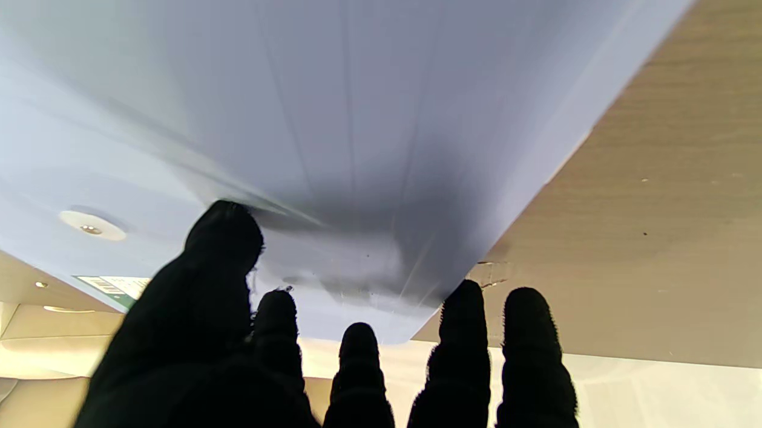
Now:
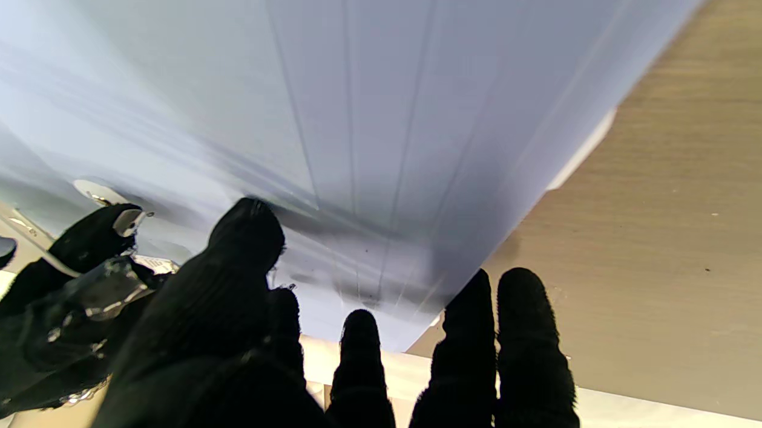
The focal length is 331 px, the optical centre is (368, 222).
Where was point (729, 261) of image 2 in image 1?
[664, 224]
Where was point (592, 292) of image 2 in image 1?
[544, 264]
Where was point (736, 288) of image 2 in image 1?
[673, 249]
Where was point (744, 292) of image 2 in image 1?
[681, 251]
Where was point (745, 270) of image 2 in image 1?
[679, 231]
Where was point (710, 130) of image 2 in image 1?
[631, 97]
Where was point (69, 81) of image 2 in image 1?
out of view
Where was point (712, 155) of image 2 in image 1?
[635, 122]
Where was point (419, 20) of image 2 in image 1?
out of view
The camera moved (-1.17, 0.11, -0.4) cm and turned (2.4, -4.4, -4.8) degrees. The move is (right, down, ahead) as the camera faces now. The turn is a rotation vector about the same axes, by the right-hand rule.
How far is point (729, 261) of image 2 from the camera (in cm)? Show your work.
In image 1: (664, 224)
Lens distortion: too large to triangulate
Estimated depth ≈ 12.0 cm
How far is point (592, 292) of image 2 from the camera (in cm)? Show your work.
In image 1: (544, 264)
Lens distortion: small
With the camera's turn undone = (544, 264) rotated by (-2.4, 4.4, 4.8) degrees = (574, 297)
Shift in x = 574 - 592 = -18 px
Pixels from centre = 574 - 368 = 206 px
Depth = (focal length × move right - pixels from centre × move ahead) / shift = (331 × (-1.17) - 206 × (-0.4)) / (-18) = (-387.27 - (-82.4)) / (-18) = -304.87 / (-18) = 16.9 cm
